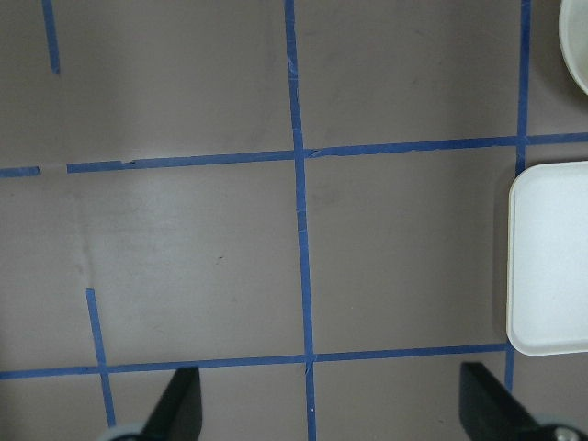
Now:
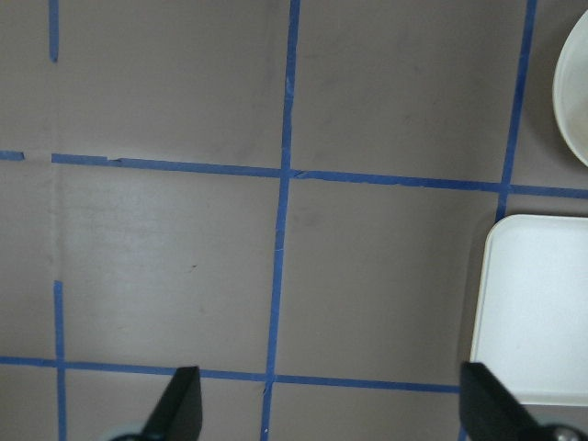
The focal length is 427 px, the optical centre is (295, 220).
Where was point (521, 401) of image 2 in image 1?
[561, 352]
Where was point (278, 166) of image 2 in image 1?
[291, 148]
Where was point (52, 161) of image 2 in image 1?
[68, 171]
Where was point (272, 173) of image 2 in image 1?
[286, 155]
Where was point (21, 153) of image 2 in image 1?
[37, 168]
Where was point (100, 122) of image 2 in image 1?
[110, 127]
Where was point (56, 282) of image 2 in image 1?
[88, 290]
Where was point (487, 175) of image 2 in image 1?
[502, 129]
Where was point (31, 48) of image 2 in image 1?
[33, 62]
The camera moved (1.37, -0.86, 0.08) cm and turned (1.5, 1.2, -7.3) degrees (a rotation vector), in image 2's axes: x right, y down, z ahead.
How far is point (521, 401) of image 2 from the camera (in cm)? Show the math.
In image 1: (561, 352)
Lens distortion: small
Without the rotation = (561, 352) rotated by (-1.5, -1.2, 7.3) degrees = (532, 395)
Parallax in x = 532 - 521 = 11 px
Pixels from centre = 532 - 295 = 237 px
Depth = (focal length × move right - pixels from centre × move ahead) / parallax = (427 × 1.37 - 237 × 0.08) / 11 = (584.99 - 18.96) / 11 = 566.03 / 11 = 51.5 cm
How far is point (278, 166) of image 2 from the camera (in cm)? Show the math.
In image 1: (291, 148)
Lens distortion: small
Without the rotation = (291, 148) rotated by (-1.5, -1.2, 7.3) degrees = (291, 159)
Parallax in x = 291 - 278 = 13 px
Pixels from centre = 291 - 295 = -4 px
Depth = (focal length × move right - pixels from centre × move ahead) / parallax = (427 × 1.37 - (-4) × 0.08) / 13 = (584.99 - (-0.32)) / 13 = 585.31 / 13 = 45.0 cm
